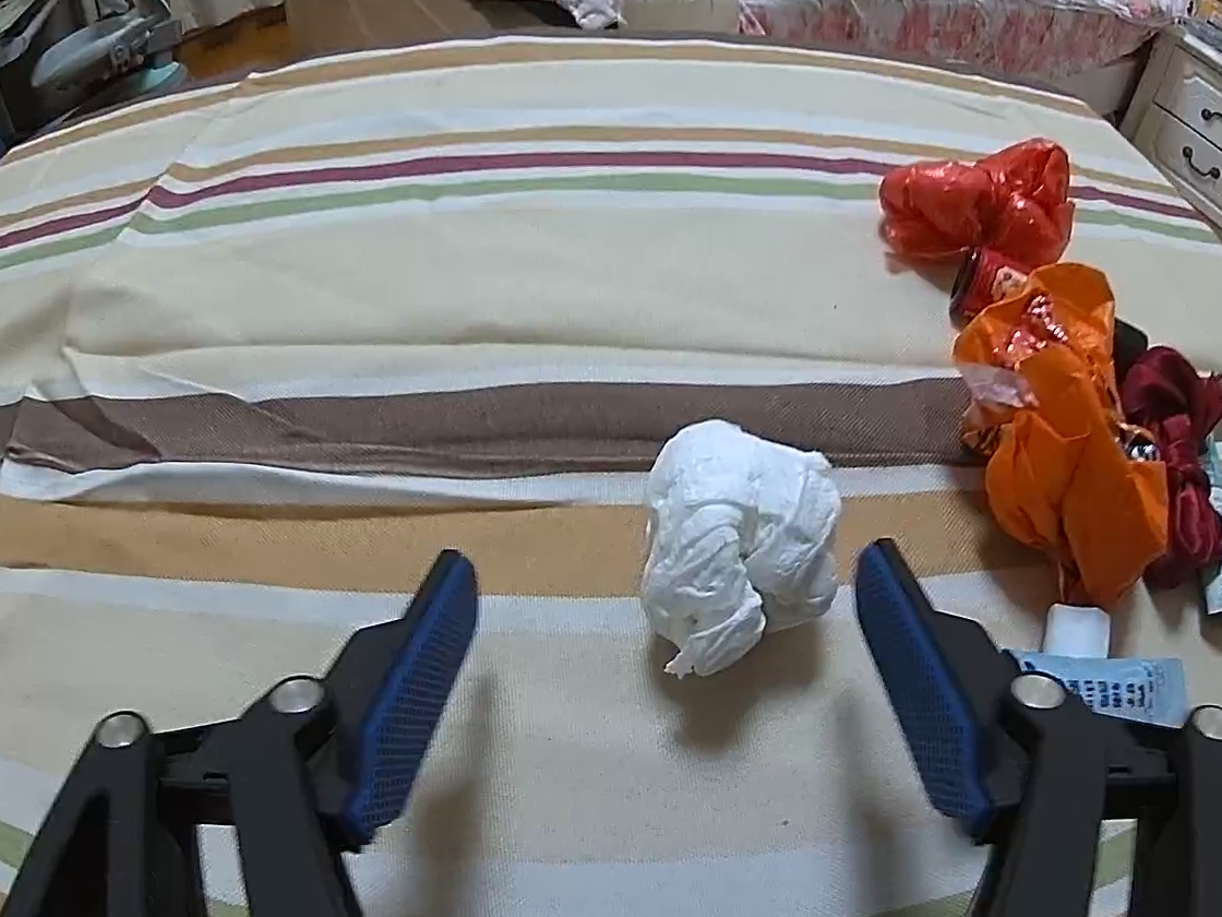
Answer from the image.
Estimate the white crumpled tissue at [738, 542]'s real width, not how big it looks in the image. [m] 0.035 m.
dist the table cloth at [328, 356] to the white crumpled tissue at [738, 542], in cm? 13.2 cm.
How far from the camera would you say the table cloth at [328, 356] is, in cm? 17.8 cm.
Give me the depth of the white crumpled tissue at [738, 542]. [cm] 11.6 cm.
